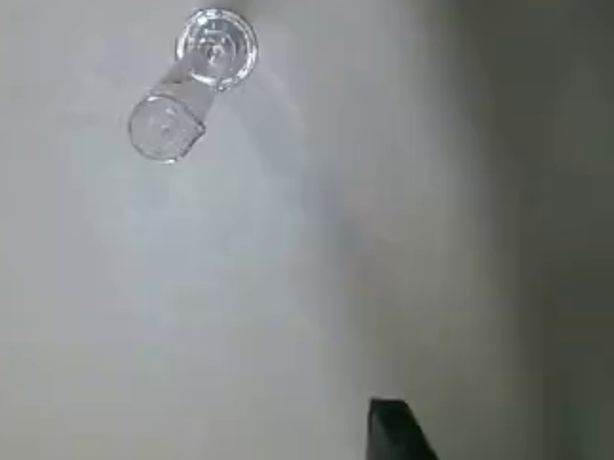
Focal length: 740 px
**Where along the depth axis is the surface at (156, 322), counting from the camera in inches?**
24.4 inches

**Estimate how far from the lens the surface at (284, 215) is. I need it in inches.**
23.0 inches

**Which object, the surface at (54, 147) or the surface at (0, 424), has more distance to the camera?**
The surface at (0, 424)

